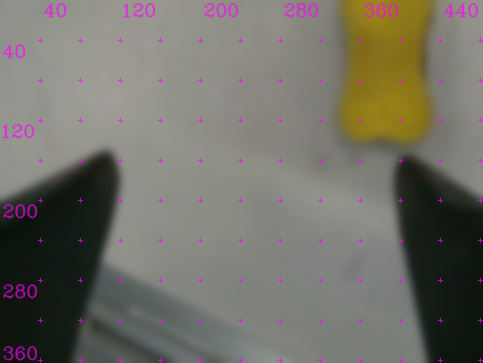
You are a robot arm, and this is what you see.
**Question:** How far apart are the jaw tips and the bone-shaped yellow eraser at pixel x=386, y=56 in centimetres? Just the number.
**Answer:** 10.5

